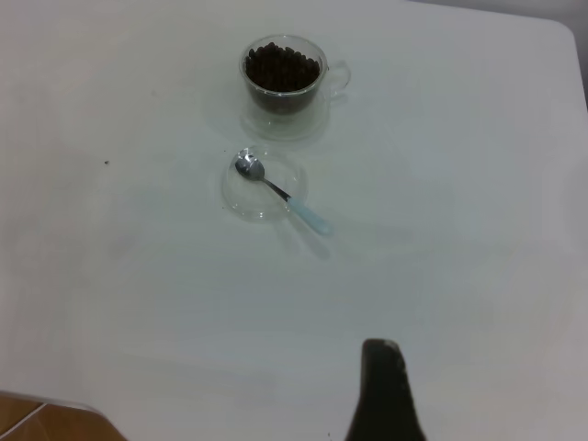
please estimate depth for the spoon near (280,193)
[cm] -> 55.4 centimetres.
Camera-to-surface at (308,218) range? [cm] -> 54.1 centimetres.
nearer the camera? the surface at (139,427) or the surface at (62,197) -> The surface at (139,427).
What depth would a depth sensor at the camera report for the surface at (578,315)? [cm] -> 49.8 centimetres.
